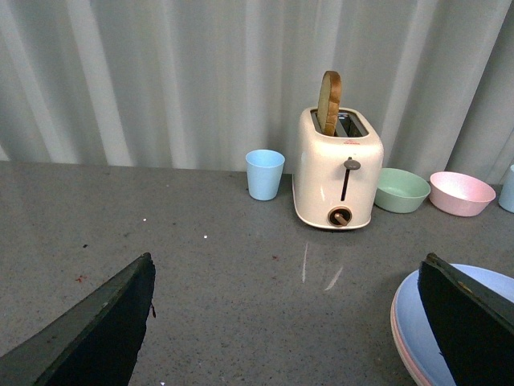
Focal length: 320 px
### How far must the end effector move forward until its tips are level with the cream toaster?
about 37.8 centimetres

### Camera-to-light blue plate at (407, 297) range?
about 41.8 centimetres

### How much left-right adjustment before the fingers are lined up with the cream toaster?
right: 11.6 centimetres

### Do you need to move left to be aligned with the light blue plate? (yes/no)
no

